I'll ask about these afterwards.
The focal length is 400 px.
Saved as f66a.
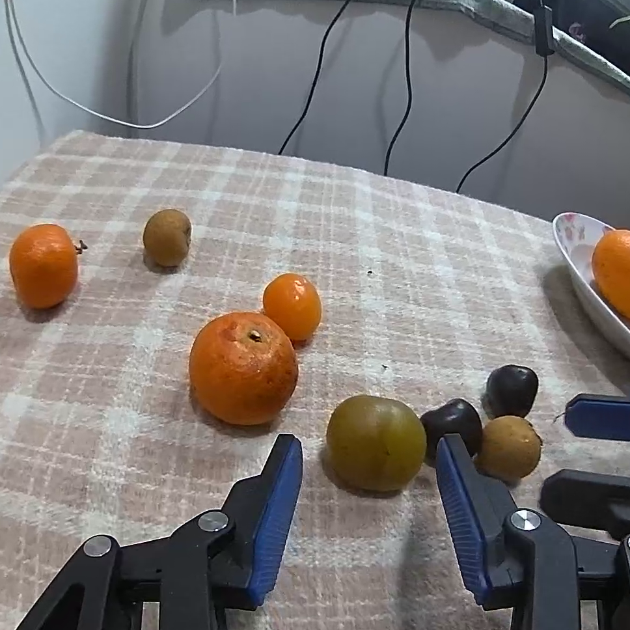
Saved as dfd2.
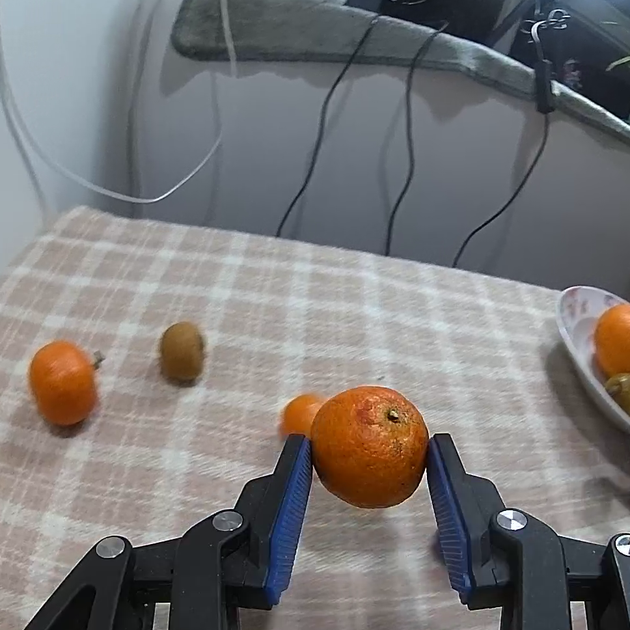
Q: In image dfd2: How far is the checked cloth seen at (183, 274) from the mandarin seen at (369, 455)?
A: 18.9 centimetres
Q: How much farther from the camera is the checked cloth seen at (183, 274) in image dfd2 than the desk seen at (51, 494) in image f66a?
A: 14.3 centimetres
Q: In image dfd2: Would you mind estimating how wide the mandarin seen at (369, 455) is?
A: 3.4 centimetres
